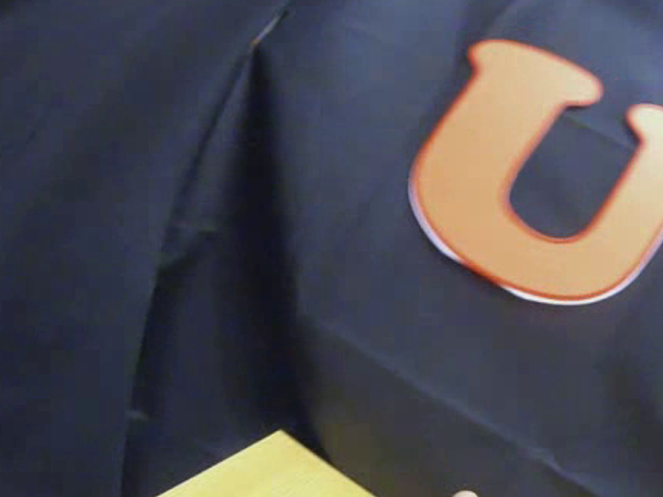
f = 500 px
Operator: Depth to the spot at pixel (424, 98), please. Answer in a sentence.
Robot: The distance from the camera to the spot at pixel (424, 98) is 475 mm.
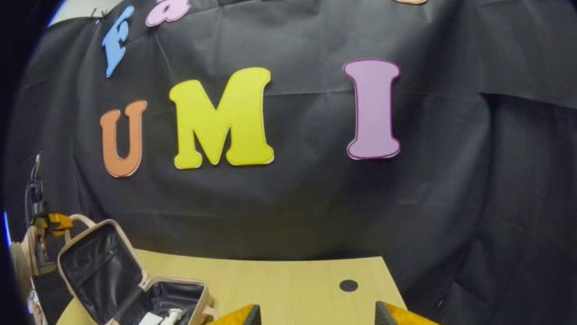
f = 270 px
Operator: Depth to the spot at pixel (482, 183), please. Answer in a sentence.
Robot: The distance from the camera to the spot at pixel (482, 183) is 772 mm.
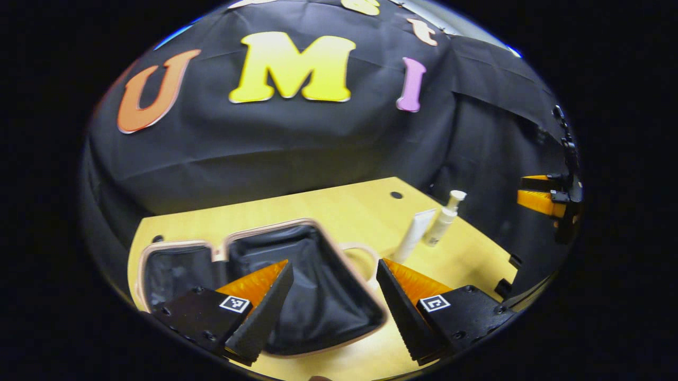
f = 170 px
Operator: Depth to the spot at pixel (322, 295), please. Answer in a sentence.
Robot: The distance from the camera to the spot at pixel (322, 295) is 245 mm.
